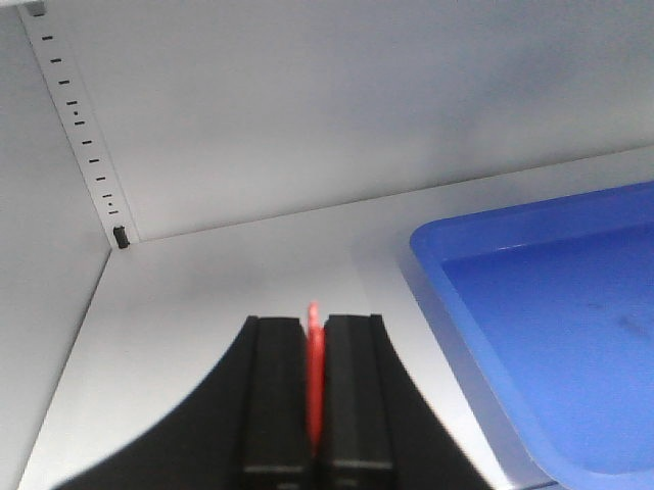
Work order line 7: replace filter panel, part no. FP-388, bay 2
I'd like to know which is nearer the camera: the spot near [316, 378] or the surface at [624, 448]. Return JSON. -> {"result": "spot near [316, 378]"}
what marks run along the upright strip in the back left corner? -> a row of short dark slots
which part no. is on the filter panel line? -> FP-388
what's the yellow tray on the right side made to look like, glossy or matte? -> The tray on the right is blue, not yellow.
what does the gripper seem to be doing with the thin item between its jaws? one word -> Holding
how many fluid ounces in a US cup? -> 8 fl oz
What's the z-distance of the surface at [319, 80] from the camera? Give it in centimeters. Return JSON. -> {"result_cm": 51.5}
